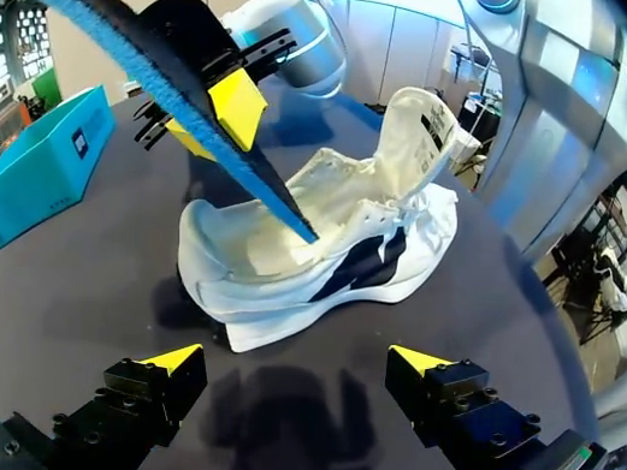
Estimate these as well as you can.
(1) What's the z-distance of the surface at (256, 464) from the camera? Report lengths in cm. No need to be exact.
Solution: 13 centimeters
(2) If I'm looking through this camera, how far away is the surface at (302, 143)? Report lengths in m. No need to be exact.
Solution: 0.42 meters
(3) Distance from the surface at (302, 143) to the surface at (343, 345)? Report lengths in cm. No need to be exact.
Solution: 33 centimeters
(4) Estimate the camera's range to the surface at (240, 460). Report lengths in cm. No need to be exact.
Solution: 13 centimeters
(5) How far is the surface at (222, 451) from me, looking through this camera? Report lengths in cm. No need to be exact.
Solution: 13 centimeters
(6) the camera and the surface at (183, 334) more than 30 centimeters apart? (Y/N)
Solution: N
